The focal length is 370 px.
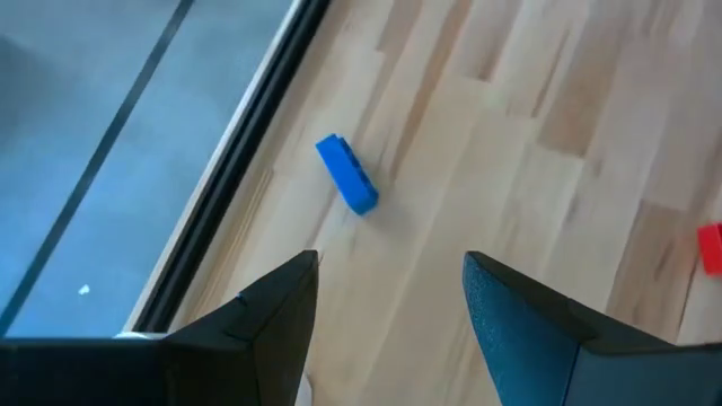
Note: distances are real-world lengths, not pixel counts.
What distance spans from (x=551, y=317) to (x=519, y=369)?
1.7 cm

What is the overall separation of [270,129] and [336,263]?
0.150 meters

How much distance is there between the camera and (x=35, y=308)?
4.900ft

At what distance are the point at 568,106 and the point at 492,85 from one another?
0.063m

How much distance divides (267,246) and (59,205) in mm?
1806

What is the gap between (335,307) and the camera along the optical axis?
0.303 meters

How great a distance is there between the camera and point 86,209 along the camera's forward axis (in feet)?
5.127

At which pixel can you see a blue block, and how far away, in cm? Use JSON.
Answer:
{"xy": [346, 175], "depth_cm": 29.3}

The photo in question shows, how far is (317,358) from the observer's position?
0.295 meters

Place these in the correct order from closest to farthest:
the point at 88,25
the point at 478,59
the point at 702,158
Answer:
the point at 702,158, the point at 478,59, the point at 88,25

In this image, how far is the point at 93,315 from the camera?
1.420 metres

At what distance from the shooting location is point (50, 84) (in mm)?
1829

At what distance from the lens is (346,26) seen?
36.8cm

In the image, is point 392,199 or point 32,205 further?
point 32,205

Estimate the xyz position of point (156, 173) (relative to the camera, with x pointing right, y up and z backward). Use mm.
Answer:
(-865, 138, -1516)

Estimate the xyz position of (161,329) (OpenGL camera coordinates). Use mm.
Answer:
(-181, -111, -324)

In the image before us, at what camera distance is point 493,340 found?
88 millimetres

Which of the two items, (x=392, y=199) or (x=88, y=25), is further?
(x=88, y=25)
